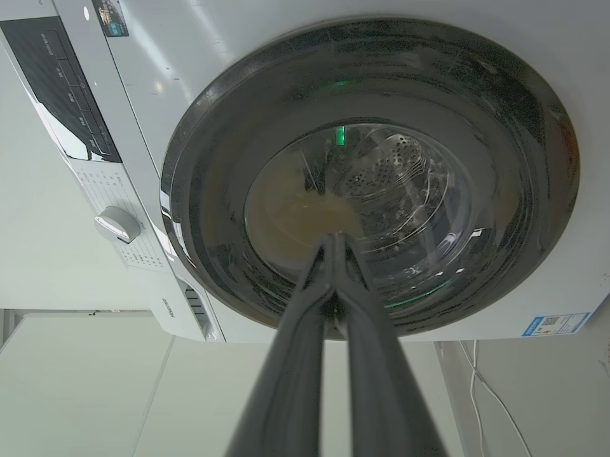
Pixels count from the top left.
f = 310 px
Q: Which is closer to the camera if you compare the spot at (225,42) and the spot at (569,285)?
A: the spot at (225,42)
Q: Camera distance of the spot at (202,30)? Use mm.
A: approx. 289 mm
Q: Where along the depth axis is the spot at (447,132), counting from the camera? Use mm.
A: approx. 311 mm
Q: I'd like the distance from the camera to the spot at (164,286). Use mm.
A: approx. 542 mm
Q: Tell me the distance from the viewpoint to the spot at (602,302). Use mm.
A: approx. 524 mm
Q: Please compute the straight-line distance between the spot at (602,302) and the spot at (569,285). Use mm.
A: approx. 131 mm
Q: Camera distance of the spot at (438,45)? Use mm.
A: approx. 269 mm
